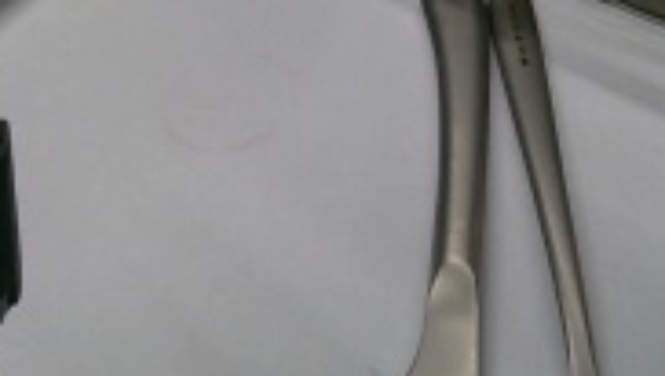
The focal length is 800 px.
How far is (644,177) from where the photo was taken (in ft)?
0.62

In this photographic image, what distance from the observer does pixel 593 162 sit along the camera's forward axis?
0.637ft

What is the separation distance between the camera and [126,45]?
250 mm

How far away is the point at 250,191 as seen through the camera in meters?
0.20

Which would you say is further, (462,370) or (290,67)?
(290,67)

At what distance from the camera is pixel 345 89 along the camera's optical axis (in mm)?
223

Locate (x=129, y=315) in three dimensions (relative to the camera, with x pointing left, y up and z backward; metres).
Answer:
(0.046, -0.029, -0.185)

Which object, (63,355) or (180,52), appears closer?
(63,355)

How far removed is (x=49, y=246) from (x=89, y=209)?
0.53 inches

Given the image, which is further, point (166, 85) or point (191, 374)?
point (166, 85)

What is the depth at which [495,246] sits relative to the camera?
0.18 metres

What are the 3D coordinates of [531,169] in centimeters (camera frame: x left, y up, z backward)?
(-4.8, 0.5, -19.3)

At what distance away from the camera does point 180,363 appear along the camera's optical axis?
176 millimetres

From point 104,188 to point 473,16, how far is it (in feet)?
0.38

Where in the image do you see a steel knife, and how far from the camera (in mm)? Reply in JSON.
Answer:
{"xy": [451, 198], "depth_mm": 190}

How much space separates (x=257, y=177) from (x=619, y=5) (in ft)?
0.38

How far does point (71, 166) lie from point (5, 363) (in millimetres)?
58

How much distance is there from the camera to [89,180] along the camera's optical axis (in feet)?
0.70
